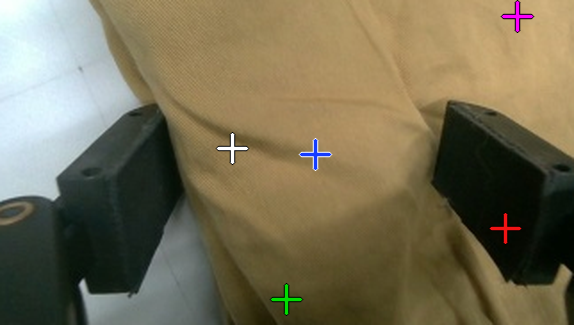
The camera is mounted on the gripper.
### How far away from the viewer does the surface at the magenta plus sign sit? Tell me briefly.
The surface at the magenta plus sign sits about 4.8 inches away.

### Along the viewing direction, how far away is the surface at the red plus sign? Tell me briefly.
Close to 3.2 inches.

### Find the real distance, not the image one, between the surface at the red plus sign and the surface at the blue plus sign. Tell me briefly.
Best guess: 1.7 inches.

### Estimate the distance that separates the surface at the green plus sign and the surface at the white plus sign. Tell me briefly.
roughly 1.4 inches

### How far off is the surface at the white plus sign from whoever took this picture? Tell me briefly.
3.5 inches.

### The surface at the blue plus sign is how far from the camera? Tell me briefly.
It's 3.6 inches away.

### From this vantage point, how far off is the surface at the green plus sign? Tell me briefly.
Its depth is about 3.5 inches.

